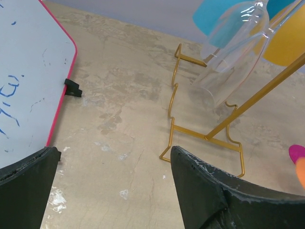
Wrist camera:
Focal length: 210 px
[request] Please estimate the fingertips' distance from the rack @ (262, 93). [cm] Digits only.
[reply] 25.1
